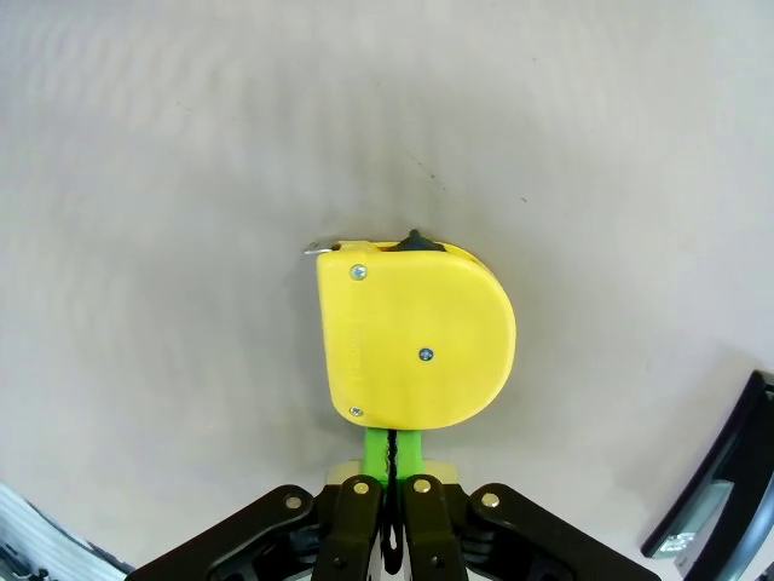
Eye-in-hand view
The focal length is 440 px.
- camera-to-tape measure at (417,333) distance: 4 in
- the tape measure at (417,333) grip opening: 2 in
